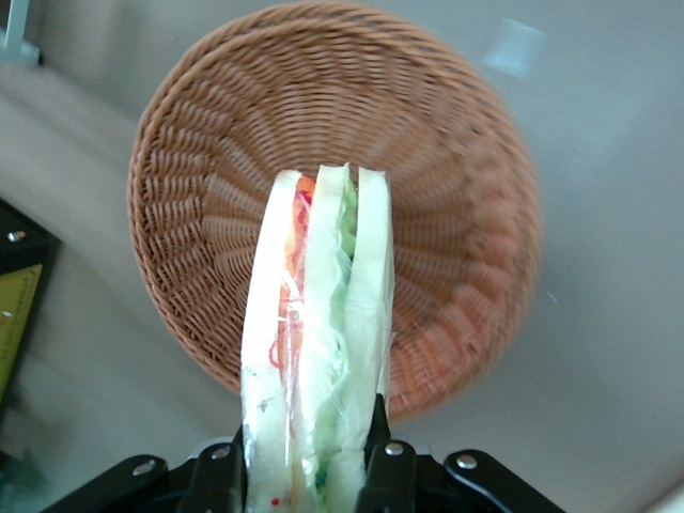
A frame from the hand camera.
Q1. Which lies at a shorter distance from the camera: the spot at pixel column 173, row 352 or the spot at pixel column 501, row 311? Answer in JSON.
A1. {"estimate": "spot at pixel column 501, row 311"}

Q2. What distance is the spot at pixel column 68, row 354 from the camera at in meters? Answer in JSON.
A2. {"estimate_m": 0.45}

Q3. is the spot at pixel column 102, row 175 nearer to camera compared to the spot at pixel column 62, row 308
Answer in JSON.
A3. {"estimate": true}

